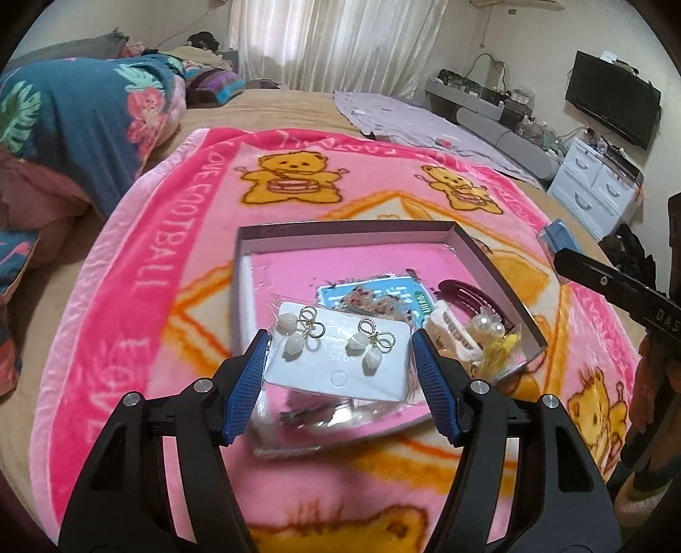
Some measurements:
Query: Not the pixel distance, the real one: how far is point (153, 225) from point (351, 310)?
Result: 12.1 inches
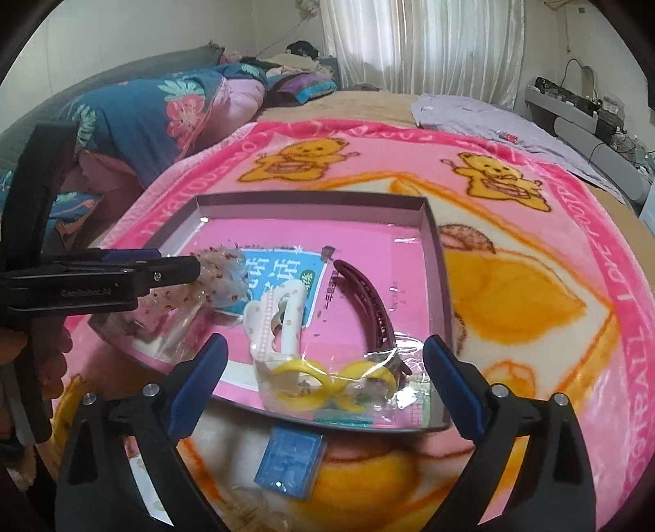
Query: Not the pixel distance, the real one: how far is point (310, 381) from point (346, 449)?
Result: 2.1 inches
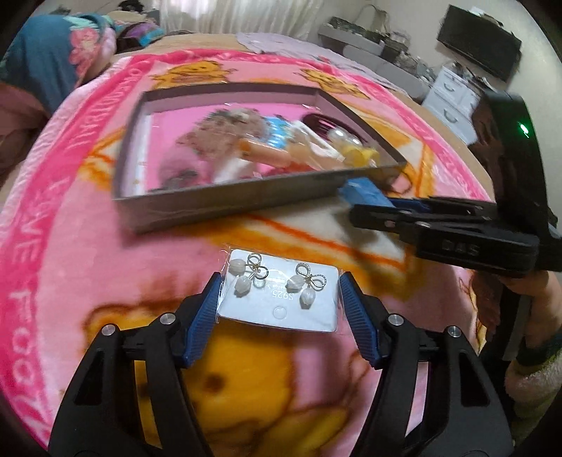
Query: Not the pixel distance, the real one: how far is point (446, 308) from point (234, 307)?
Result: 7.7 inches
